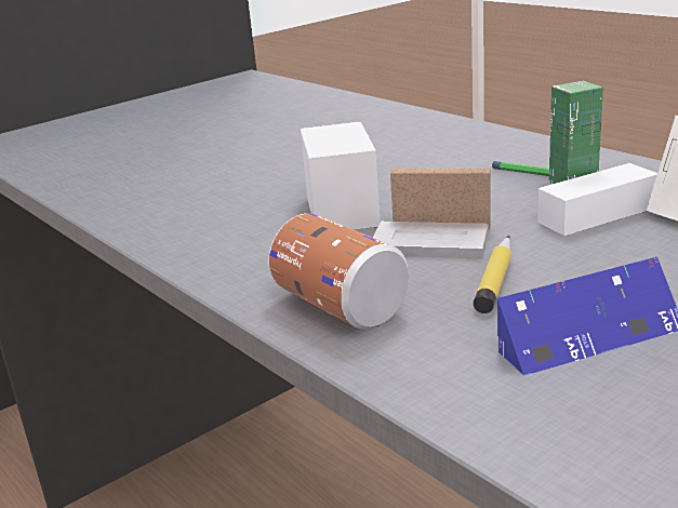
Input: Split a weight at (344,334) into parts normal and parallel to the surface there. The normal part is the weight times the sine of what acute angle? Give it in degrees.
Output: 90°
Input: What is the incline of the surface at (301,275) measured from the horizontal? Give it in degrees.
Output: 80°
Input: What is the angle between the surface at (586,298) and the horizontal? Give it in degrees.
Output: 51°
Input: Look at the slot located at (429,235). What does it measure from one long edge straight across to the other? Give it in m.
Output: 0.024 m
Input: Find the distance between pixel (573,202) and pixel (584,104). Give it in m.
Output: 0.106 m
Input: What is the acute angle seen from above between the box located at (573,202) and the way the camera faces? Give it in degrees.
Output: 66°
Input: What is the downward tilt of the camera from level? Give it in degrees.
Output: 25°
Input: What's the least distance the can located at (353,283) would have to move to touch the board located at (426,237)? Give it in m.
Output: 0.054 m
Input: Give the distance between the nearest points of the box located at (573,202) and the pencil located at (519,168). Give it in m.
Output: 0.071 m
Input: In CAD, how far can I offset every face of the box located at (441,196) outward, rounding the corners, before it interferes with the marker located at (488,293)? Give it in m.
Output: 0.038 m
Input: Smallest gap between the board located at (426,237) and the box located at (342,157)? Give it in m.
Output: 0.011 m
